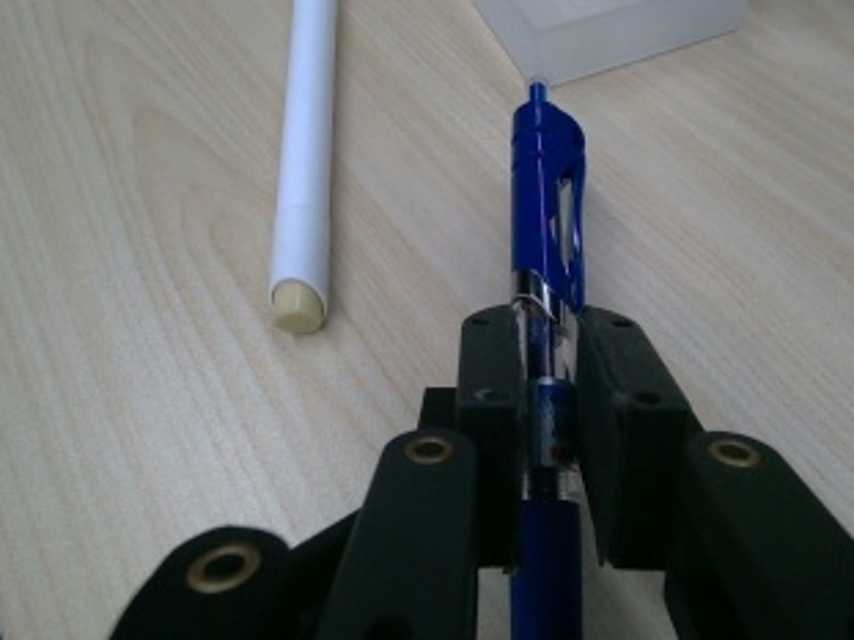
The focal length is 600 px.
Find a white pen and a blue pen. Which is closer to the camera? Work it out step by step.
White pen: pixel (297, 287), depth ~ 13.1 cm
Blue pen: pixel (547, 166), depth ~ 10.7 cm
Depths: 10.7 < 13.1
Answer: blue pen
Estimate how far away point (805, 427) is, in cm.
12.1
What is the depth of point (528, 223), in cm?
10.1
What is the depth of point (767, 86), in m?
0.17
